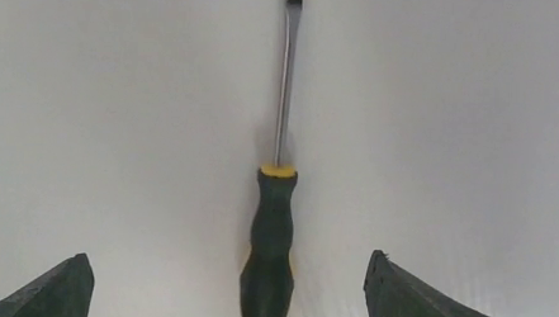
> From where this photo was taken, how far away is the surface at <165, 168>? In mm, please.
~244 mm
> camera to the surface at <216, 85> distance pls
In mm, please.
~230 mm
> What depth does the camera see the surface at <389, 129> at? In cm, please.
~23.4 cm
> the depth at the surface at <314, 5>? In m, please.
~0.217 m
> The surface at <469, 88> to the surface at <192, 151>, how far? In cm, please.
~11.8 cm
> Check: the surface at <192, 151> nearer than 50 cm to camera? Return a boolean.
True
